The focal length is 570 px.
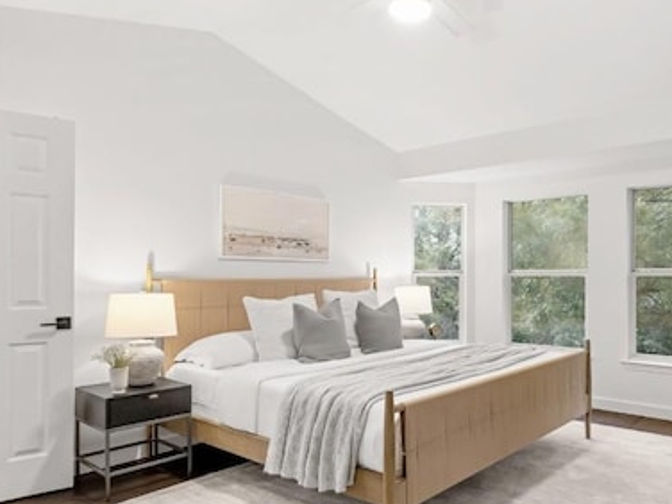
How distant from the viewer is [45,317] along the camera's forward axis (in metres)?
3.60

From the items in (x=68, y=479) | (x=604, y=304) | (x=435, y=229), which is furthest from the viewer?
(x=435, y=229)

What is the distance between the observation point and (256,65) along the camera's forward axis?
5.00 m

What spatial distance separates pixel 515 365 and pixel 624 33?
87.1 inches

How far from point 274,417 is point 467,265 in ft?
11.9

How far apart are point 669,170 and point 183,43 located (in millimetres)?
4107

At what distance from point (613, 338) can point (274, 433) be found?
3482mm

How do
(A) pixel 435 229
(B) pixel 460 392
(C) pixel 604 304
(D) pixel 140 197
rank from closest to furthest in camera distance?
(B) pixel 460 392, (D) pixel 140 197, (C) pixel 604 304, (A) pixel 435 229

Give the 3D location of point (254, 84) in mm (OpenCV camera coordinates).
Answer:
(-650, -1388, 4975)

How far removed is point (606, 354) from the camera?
4993mm

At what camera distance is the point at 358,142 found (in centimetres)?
571

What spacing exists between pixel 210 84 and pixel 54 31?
42.8 inches

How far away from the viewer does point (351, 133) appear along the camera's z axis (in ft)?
18.5

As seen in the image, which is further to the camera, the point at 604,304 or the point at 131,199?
the point at 604,304

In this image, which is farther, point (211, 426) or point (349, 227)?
point (349, 227)

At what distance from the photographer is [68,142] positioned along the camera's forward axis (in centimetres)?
372

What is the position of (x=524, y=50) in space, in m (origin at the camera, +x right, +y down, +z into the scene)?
(1.32, -1.40, 3.87)

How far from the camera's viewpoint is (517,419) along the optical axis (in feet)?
10.5

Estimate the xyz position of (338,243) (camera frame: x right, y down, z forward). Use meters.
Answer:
(0.05, -0.07, 5.51)

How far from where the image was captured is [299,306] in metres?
4.18

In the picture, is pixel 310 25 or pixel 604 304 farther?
pixel 604 304

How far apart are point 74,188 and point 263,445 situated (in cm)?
196

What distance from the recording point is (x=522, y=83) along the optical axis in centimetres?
420
